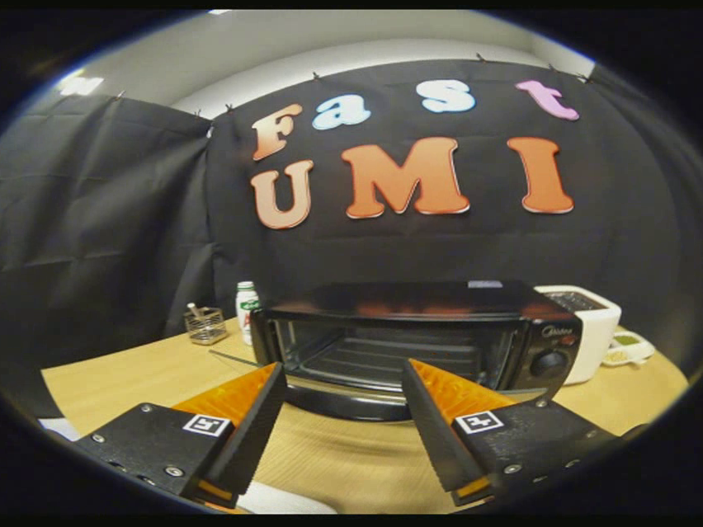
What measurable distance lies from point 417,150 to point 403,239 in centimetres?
31.1

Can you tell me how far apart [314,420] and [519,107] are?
995mm

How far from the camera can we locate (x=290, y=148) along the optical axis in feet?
2.823

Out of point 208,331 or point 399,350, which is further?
point 208,331

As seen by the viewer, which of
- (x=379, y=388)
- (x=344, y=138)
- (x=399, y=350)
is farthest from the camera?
(x=344, y=138)

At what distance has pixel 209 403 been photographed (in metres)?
0.086

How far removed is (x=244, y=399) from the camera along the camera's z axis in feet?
0.315

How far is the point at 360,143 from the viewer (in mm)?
761

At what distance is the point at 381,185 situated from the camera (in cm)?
76.5

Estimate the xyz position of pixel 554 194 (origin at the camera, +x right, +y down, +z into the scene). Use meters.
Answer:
(0.576, -0.228, 0.562)

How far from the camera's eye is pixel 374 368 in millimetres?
333

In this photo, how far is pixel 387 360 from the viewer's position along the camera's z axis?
353mm

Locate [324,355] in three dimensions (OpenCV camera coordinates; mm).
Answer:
(-40, 161, 380)

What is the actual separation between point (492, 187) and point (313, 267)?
644 mm

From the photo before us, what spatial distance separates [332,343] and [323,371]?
0.299ft

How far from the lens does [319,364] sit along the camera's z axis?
350mm

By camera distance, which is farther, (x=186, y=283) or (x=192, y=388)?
(x=186, y=283)

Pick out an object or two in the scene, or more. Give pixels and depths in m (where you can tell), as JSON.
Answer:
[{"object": "small clear holder", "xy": [205, 325]}, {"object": "knob", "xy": [547, 363], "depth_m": 0.166}, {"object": "white appliance", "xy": [588, 328]}, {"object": "thin dark rod", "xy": [232, 357], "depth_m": 0.528}, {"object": "white bottle", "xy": [247, 308]}, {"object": "black toaster oven", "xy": [412, 345], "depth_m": 0.399}]
